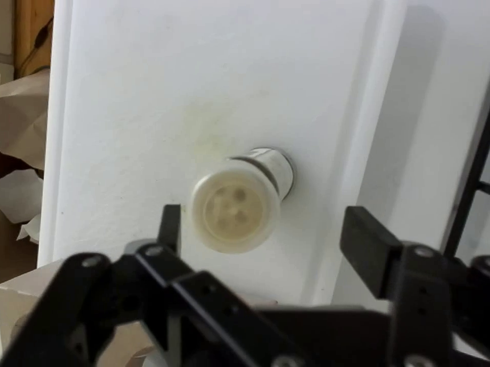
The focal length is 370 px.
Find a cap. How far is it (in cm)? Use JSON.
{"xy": [235, 212], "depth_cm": 17.7}
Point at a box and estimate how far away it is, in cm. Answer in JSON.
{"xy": [20, 295], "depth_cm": 29.6}
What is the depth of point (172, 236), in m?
0.130
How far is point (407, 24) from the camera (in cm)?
26.5
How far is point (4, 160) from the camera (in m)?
0.646
